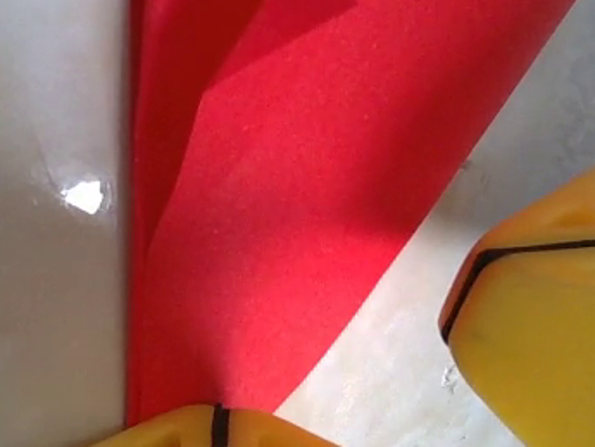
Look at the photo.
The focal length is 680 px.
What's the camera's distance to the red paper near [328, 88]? 0.082 m.
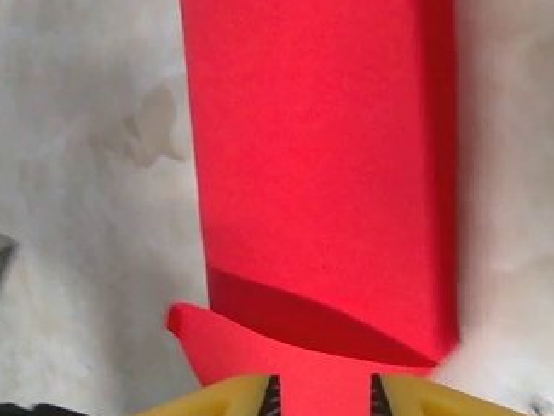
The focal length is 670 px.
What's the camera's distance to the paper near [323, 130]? 0.155 m.
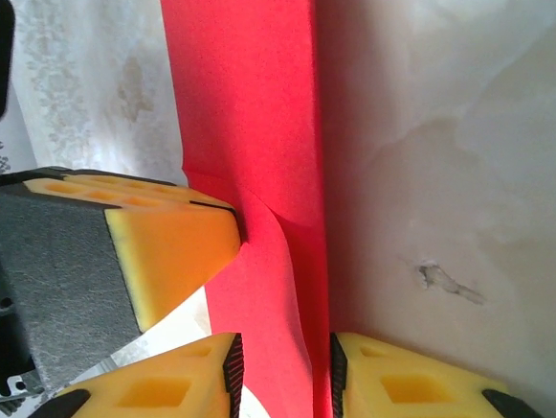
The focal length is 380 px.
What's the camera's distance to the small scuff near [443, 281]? 0.073 m.
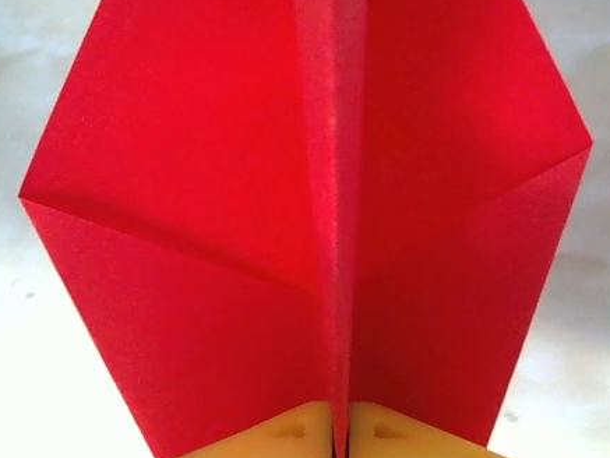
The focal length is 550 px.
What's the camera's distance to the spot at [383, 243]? 0.088 m.
